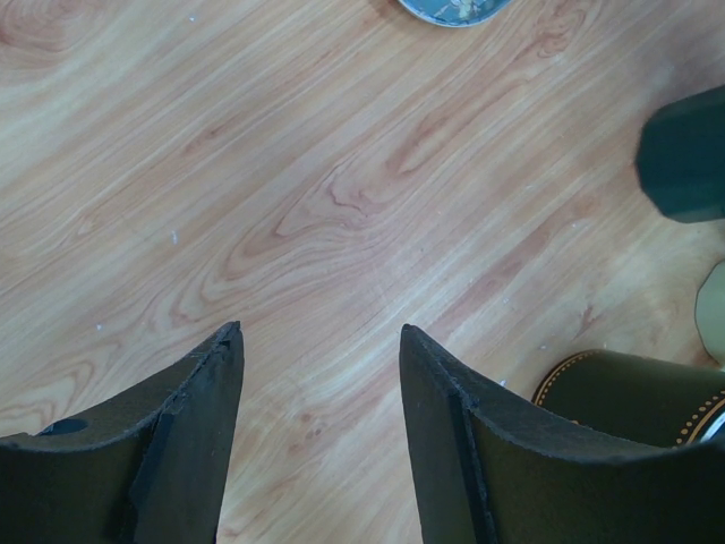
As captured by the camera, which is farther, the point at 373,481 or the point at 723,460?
the point at 373,481

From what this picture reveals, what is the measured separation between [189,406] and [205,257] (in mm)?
200

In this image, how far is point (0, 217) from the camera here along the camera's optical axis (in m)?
0.245

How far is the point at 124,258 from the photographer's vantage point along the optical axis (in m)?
0.261

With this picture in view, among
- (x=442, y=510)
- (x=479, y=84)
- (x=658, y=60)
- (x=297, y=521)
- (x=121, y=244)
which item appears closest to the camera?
(x=442, y=510)

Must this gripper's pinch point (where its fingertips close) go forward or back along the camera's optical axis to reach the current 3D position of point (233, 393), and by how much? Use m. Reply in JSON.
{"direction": "back", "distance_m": 0.022}

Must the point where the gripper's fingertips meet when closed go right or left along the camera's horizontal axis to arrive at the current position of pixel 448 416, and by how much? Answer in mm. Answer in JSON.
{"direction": "right", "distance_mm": 29}

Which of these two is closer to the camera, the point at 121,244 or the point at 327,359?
the point at 121,244

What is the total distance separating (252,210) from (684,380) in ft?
0.789

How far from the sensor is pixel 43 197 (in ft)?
0.823

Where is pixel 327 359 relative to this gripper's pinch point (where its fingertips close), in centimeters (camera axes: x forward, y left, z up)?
(14.0, 0.8, -3.3)

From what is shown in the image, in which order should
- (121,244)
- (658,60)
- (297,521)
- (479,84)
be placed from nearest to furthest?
(121,244), (297,521), (479,84), (658,60)

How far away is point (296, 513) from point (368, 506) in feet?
0.144

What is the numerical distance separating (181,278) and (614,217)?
0.281 m

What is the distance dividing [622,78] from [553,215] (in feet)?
0.354

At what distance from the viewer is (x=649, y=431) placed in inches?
9.28

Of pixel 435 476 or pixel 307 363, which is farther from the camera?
pixel 307 363

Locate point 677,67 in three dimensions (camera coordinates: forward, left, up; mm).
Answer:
(353, -217, 141)

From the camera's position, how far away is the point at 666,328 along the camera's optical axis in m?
0.348

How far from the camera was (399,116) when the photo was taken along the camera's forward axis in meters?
0.302

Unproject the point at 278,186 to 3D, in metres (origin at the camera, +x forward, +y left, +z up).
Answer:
(0.283, 0.050, 0.050)

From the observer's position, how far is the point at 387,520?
11.67 inches

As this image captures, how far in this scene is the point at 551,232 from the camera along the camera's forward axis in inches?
12.88

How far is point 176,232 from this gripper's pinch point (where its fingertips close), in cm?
15.6

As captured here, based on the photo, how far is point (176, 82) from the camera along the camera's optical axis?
0.269 metres

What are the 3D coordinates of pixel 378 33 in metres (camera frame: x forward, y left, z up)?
(0.300, -0.009, 0.145)

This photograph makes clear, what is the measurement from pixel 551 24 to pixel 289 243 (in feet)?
0.738
